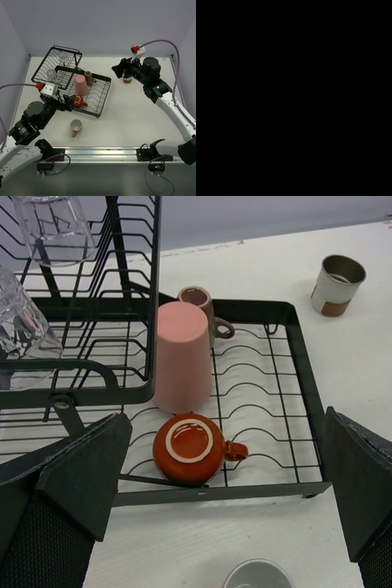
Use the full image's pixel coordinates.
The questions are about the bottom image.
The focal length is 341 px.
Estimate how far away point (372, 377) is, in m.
0.555
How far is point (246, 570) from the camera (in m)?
0.312
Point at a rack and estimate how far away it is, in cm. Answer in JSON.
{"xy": [306, 388], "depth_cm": 47.6}
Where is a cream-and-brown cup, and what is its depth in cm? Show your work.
Position in the image: (338, 286)
Opposite edges: (317, 311), (351, 258)
Apparent size = √((351 − 317)² + (311 − 258)²) = 63 px
True size ≈ 10.7 cm
Distance = focal length × true size / apparent size = 341 × 10.7 / 63 = 57.9 cm
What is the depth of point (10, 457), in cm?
38.9
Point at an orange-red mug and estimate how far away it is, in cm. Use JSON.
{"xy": [190, 447], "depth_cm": 36.0}
